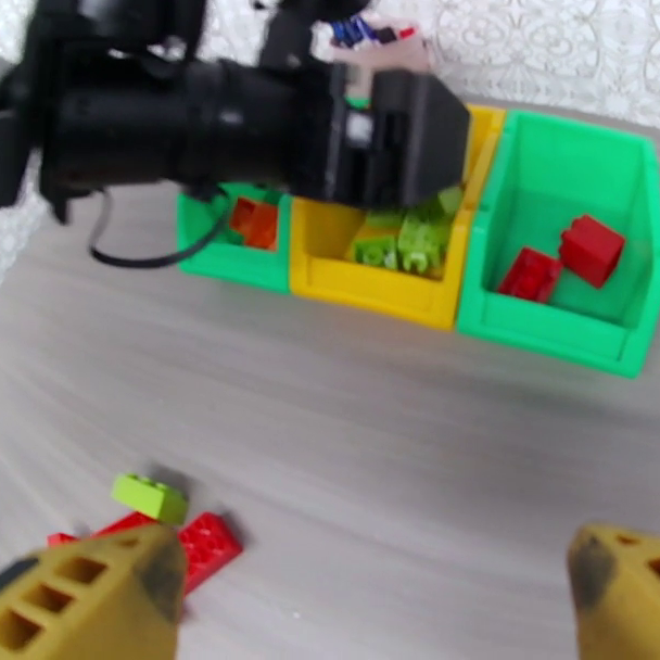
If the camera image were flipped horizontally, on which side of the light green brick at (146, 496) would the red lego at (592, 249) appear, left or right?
Left
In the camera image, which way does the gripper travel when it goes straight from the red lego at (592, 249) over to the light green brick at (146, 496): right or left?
Left
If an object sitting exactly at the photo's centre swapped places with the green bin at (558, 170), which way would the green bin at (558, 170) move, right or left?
Left
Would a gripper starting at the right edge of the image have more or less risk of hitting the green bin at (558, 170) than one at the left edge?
More
